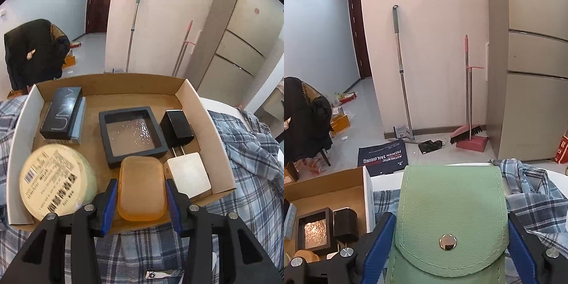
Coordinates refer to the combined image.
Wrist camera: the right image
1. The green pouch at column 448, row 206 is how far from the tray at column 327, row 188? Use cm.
25.2 cm
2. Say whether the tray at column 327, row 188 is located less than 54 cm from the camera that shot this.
yes
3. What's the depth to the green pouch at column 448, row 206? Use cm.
11.0 cm
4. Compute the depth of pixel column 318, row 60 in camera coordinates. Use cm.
239.1 cm
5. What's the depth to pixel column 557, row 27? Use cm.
70.4 cm
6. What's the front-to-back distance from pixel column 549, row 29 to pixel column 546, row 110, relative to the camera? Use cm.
29.4 cm
